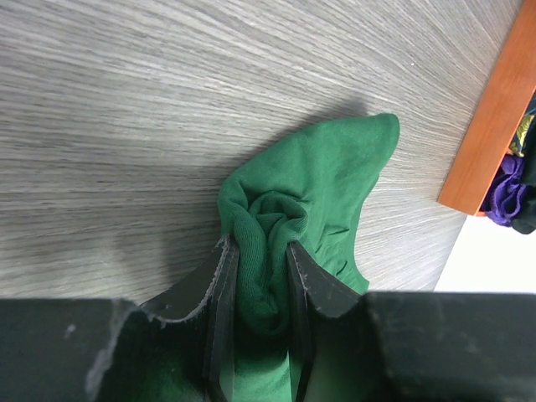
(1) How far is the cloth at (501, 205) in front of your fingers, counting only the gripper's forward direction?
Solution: Around 19.2 cm
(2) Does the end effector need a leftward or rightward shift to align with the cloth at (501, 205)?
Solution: Right
